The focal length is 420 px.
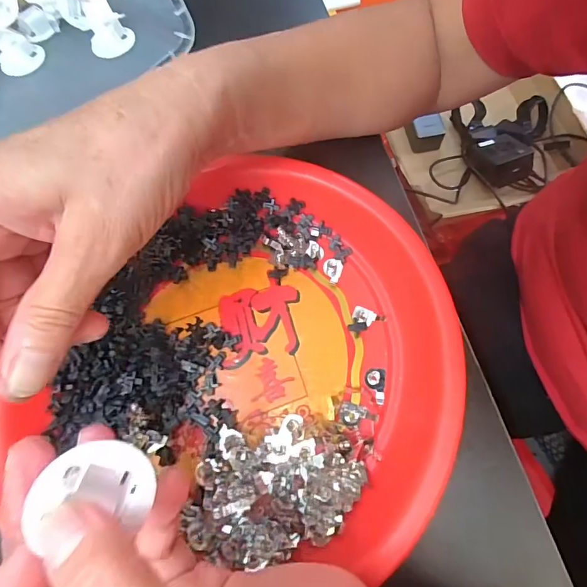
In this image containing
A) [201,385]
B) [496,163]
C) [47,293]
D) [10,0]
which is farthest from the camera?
[496,163]

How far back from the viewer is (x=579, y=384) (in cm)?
32.1

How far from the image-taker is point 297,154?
0.821 ft

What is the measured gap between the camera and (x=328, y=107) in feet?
0.725

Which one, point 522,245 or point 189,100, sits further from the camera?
point 522,245

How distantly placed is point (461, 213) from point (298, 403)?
1.554ft

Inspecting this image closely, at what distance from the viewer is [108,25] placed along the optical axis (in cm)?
30.2

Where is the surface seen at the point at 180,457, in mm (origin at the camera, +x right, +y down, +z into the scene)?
(-56, 81, 234)

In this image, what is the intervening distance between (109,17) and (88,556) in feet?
1.135

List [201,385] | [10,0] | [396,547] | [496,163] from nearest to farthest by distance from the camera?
[396,547], [201,385], [10,0], [496,163]

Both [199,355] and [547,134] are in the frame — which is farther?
[547,134]

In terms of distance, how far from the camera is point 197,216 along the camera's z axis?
26.4 centimetres

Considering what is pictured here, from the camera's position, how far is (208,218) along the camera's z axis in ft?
0.865

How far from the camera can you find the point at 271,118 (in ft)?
0.665

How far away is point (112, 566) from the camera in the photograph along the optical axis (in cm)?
12.3

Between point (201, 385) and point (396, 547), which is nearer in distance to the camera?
point (396, 547)

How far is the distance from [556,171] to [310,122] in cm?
61.9

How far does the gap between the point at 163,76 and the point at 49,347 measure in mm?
109

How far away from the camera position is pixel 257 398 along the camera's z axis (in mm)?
235

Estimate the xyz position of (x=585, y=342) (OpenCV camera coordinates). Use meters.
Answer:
(0.221, 0.036, 0.303)

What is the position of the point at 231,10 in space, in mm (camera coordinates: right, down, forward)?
(-51, -234, 321)

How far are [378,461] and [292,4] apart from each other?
0.343 m
